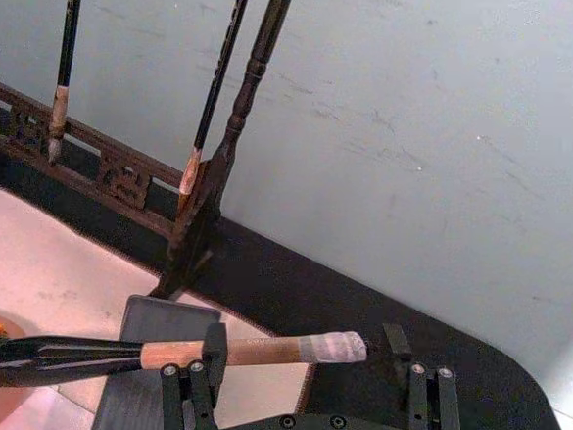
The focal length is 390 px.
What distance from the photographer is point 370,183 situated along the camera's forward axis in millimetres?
434

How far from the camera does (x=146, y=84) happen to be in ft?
1.529

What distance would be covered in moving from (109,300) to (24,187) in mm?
173

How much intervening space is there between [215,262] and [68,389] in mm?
186

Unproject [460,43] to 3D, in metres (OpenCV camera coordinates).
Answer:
(0.165, -0.163, 0.362)

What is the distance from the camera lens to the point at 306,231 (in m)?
0.476

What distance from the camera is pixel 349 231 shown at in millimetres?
461

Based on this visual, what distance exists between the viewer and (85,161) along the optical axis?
476 mm

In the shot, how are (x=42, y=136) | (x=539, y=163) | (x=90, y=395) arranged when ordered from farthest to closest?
(x=539, y=163) > (x=42, y=136) > (x=90, y=395)

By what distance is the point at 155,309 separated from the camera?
25.1 cm

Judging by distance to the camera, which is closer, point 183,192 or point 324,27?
point 183,192

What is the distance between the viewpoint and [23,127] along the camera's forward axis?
1.081 ft

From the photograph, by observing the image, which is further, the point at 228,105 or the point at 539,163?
the point at 228,105

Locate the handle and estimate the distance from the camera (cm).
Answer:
(261,351), 19.2 cm

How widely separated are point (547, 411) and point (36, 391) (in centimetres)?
45.8

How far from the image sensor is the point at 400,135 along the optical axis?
16.01 inches

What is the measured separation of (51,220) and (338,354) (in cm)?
30.5

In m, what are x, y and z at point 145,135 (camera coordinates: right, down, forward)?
(-0.180, -0.101, 0.490)
